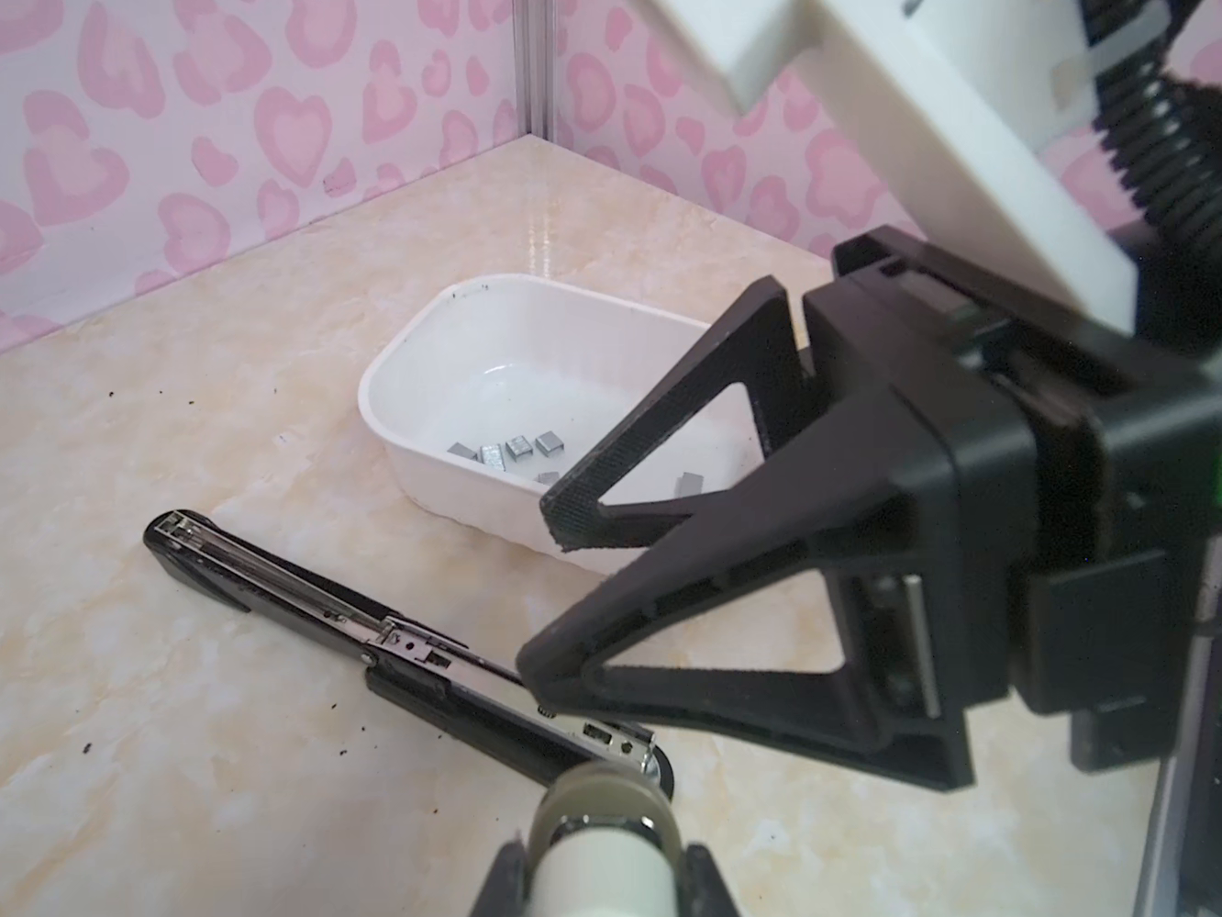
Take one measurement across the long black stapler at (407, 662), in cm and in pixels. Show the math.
Real span ≈ 3.8 cm
Edges: (389, 701), (425, 626)
Apparent span = √((425 − 389)² + (701 − 626)²) = 83 px
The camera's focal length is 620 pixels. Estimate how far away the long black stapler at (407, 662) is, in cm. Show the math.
Distance = focal length × real span / apparent span = 620 × 3.8 / 83 = 28.4 cm
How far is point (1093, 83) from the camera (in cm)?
8.9
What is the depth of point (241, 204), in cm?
54.6
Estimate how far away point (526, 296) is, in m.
0.41
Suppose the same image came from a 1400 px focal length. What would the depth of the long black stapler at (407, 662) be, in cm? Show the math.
Distance = focal length × real span / apparent span = 1400 × 3.8 / 83 = 64.1 cm
